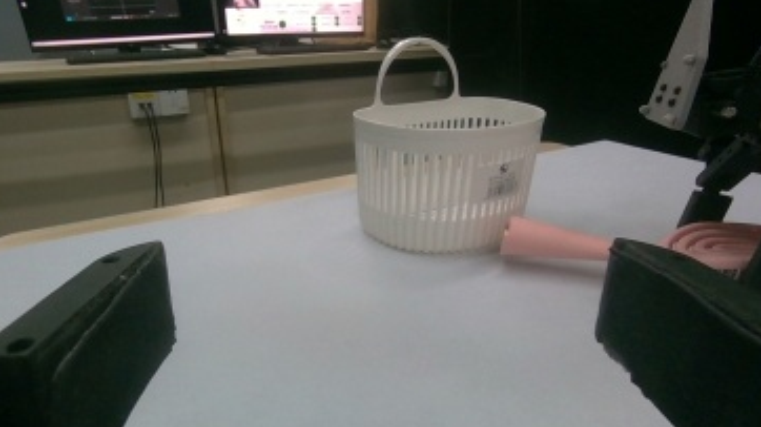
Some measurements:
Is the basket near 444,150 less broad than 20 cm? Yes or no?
Yes.
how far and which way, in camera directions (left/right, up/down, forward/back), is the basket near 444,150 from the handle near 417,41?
Right 0.7 cm, then down 10.5 cm, then back 6.8 cm.
